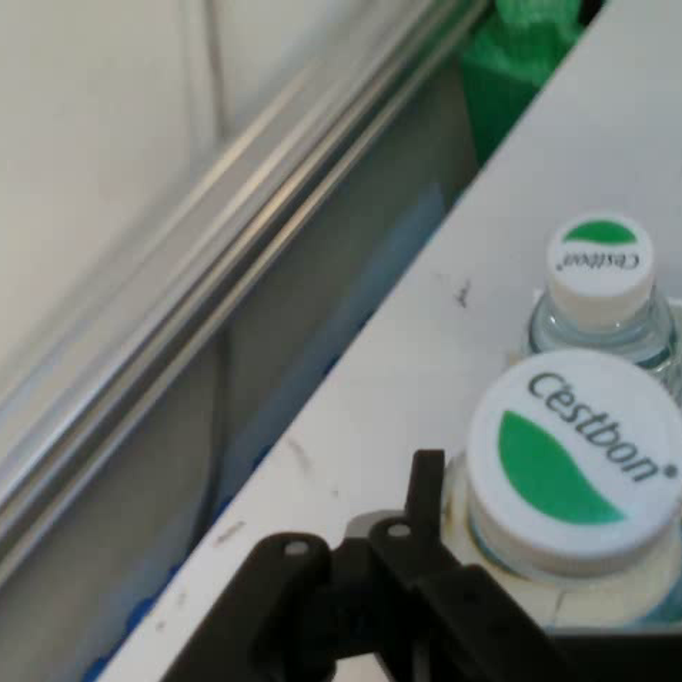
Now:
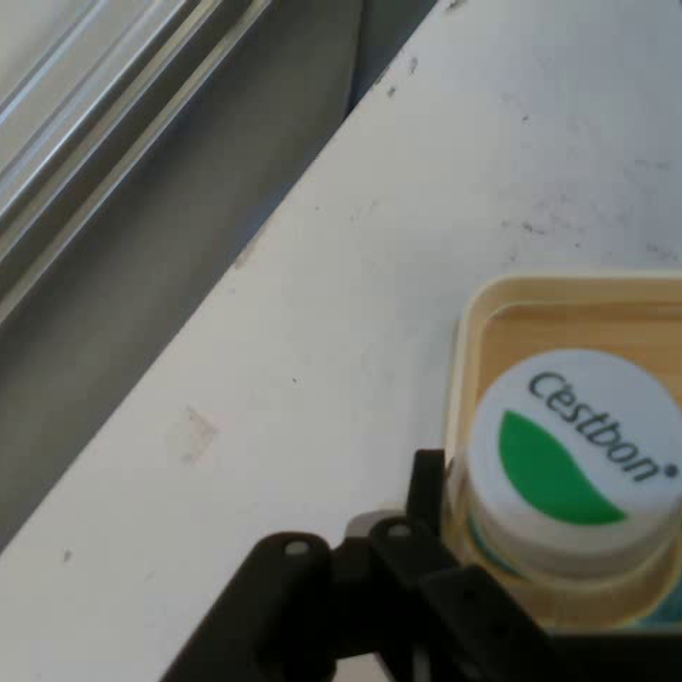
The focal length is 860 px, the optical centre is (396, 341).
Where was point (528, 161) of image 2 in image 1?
out of view
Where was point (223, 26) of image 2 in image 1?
[34, 513]
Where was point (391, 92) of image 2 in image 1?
[157, 627]
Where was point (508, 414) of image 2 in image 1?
moved
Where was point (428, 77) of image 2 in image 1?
[191, 614]
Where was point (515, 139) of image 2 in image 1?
out of view
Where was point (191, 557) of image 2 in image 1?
out of view
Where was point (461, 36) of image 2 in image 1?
[223, 572]
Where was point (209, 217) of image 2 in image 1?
[53, 617]
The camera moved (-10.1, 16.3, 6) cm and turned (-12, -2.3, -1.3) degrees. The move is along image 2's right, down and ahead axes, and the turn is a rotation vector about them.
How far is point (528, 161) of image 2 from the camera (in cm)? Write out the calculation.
In image 1: out of view, so can't triangulate
Depth ≈ 37.1 cm
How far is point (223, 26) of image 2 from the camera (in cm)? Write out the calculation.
In image 1: (34, 513)
Lens distortion: small
With the camera's turn undone = (34, 513) rotated by (12, 2.3, 1.3) degrees = (79, 322)
Shift in y = 322 - 26 = 296 px
Pixels from centre = 322 - 341 = -19 px
Depth = (focal length * move down - pixels from centre * move ahead) / shift = (860 * 16.3 - (-19) * 6) / 296 = (14018 - (-114)) / 296 = 14132 / 296 = 47.7 cm
